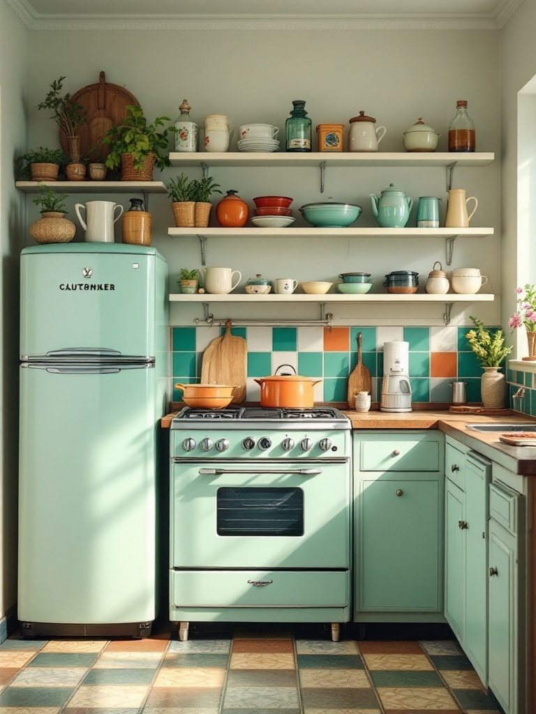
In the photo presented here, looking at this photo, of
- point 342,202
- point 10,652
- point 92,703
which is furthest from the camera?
point 342,202

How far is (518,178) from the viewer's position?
3590 mm

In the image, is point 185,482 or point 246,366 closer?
point 185,482

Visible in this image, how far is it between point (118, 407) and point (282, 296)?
3.09ft

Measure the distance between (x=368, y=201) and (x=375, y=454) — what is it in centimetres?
134

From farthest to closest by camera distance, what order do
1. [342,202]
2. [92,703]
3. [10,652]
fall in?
[342,202] → [10,652] → [92,703]

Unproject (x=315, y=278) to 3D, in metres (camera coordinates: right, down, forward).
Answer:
(0.24, -0.40, 3.84)

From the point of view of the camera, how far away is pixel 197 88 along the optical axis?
3840 millimetres

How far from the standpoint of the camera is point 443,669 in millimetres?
2982

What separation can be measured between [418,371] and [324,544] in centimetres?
109

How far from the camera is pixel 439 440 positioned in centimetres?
329

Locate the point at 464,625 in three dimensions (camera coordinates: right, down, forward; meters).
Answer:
(0.76, 1.03, 2.90)

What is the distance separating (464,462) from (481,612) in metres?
0.56

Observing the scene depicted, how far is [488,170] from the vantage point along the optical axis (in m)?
3.84

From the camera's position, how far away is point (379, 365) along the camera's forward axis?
3850 millimetres

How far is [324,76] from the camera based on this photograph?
3830 mm

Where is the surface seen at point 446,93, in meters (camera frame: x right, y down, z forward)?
(0.91, -1.34, 3.83)

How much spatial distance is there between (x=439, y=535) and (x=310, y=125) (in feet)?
6.70

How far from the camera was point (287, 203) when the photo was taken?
366cm

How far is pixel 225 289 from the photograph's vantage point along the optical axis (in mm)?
3664

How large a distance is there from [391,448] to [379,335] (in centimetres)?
76

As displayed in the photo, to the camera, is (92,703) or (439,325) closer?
(92,703)
